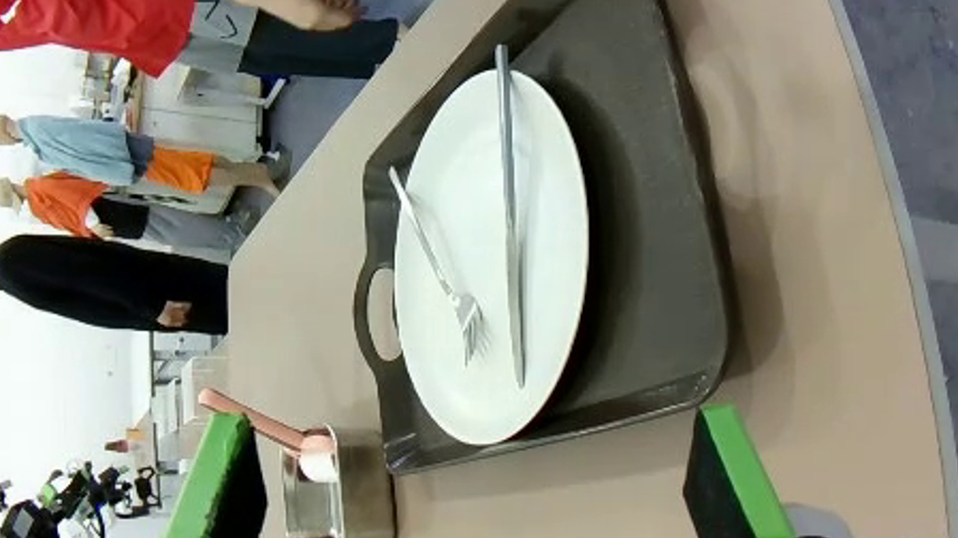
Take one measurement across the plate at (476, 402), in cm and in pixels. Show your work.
True span ≈ 25.2 cm
Edges: (491, 71), (491, 442)
Span in the image = 442 - 71 = 371 px
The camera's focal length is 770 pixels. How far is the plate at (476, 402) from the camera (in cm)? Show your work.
Depth = focal length × true span / span in the image = 770 × 25.2 / 371 = 52.3 cm
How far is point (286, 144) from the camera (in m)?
4.147
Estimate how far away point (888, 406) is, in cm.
28.3
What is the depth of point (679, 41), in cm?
41.2
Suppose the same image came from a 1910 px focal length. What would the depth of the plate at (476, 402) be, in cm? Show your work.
Depth = focal length × true span / span in the image = 1910 × 25.2 / 371 = 129.7 cm
